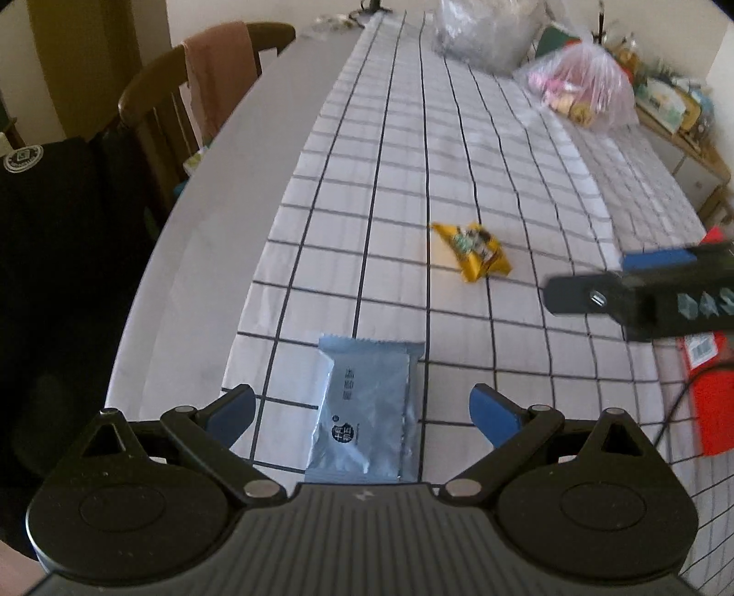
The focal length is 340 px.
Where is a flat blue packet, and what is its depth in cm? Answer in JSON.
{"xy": [364, 407], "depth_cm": 17.2}
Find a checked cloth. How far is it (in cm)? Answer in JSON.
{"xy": [458, 151], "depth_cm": 33.2}
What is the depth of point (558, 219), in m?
0.30
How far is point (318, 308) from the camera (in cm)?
22.0
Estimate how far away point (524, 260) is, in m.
0.26
